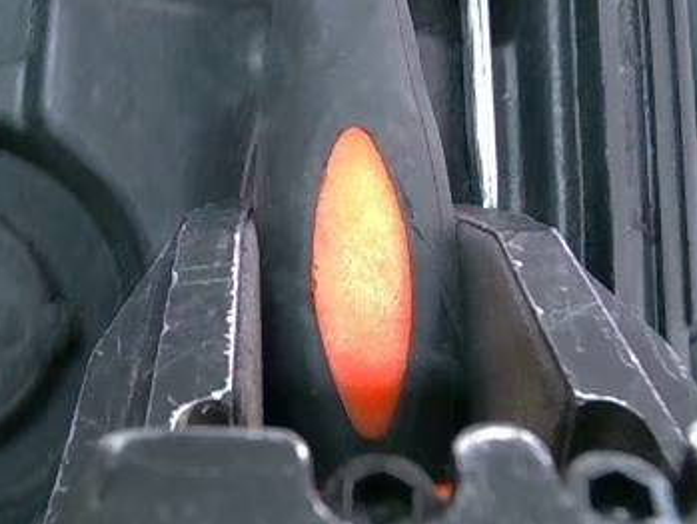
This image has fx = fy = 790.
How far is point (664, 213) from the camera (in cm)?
13.2
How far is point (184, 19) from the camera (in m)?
0.11
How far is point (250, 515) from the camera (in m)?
0.05
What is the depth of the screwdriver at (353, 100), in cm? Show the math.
Actual size: about 1.9 cm
Opposite edges: (259, 107), (427, 96)
Size in the image = sqrt((427 - 259)^2 + (107 - 96)^2) = 168 px
Distance from the camera = focal length * actual size / size in the image = 790 * 1.9 / 168 = 8.9 cm
